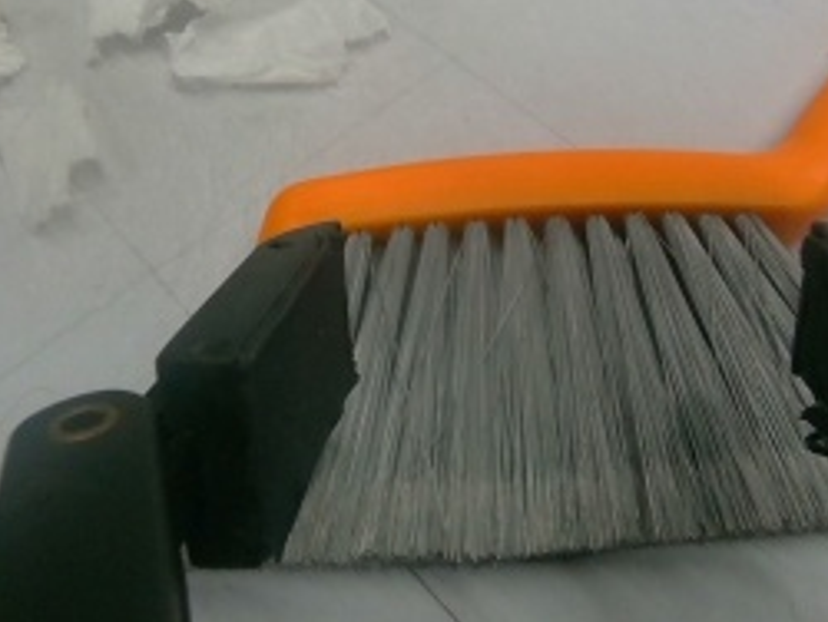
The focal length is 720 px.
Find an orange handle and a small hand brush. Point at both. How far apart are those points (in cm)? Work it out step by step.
Orange handle: at (786, 183), depth ≈ 15.2 cm
Small hand brush: at (574, 405), depth ≈ 11.5 cm
Gap across the image ≈ 6.1 cm
Depth gap = 15.2 - 11.5 = 3.7 cm
Straight-line distance = √(gap across the image² + depth gap²) = √(6.1² + 3.7²) = 7.1 cm
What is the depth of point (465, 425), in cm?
11.4
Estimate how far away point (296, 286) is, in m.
0.08
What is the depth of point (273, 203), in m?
0.16
